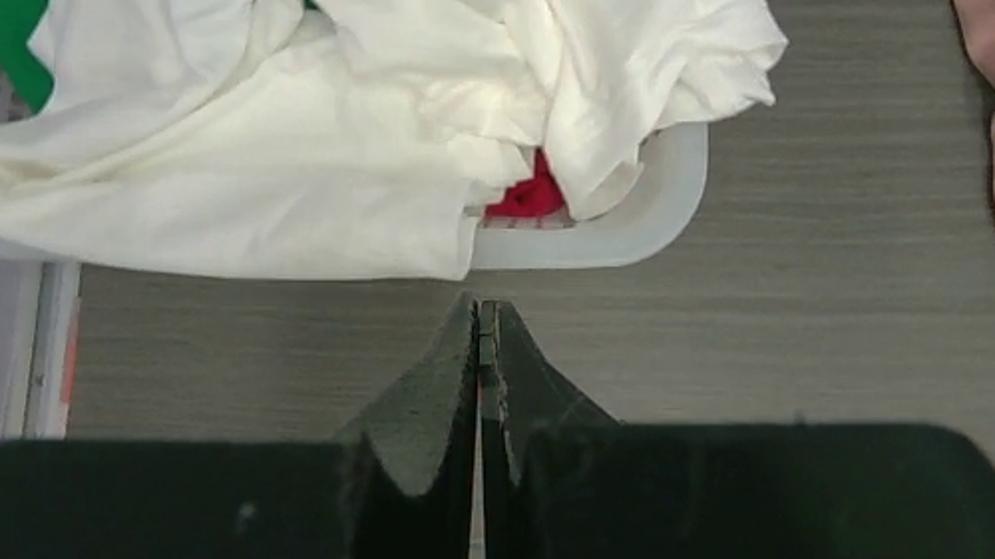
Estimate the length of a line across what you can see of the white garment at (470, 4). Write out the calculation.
Actual size: about 26.3 cm
Edge pixels: (50, 4), (765, 4)
Size in pixels = 765 - 50 = 715 px
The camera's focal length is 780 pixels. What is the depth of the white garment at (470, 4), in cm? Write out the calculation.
Distance from the camera = focal length * actual size / size in pixels = 780 * 26.3 / 715 = 28.7 cm
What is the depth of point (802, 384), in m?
0.359
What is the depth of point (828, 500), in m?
0.033
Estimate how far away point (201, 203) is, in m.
0.268
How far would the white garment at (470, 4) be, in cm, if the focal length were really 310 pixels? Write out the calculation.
Distance from the camera = focal length * actual size / size in pixels = 310 * 26.3 / 715 = 11.4 cm
